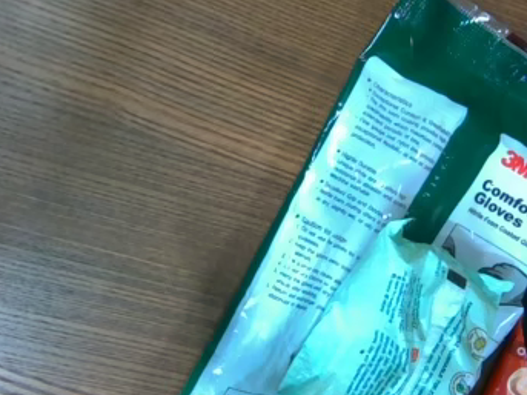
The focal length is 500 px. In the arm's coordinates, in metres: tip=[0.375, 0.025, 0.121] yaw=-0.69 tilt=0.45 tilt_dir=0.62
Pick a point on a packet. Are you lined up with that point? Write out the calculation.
Packet: at (455, 97)
Spot straight below the gripper: (225, 192)
Offset right in the picture ~ 0.104 m
Offset up in the picture ~ 0.045 m
Picture right, in the arm's axes = (cos(yaw), sin(yaw)) = (cos(-0.69), sin(-0.69)) = (0.771, -0.637)
Picture up, in the arm's axes = (-sin(yaw), cos(yaw)) = (0.637, 0.771)
Move = offset right * picture right + offset up * picture up = 0.104 * (0.771, -0.637) + 0.045 * (0.637, 0.771) = (0.109, -0.032) m
Goal = tip + move = (0.375, 0.025) + (0.109, -0.032) = (0.484, -0.007) m
Distance to move = sqrt(0.109**2 + (-0.032)**2) = 0.114 m
Lined up (within 0.02 m)? 0.114 >= 0.02, so no
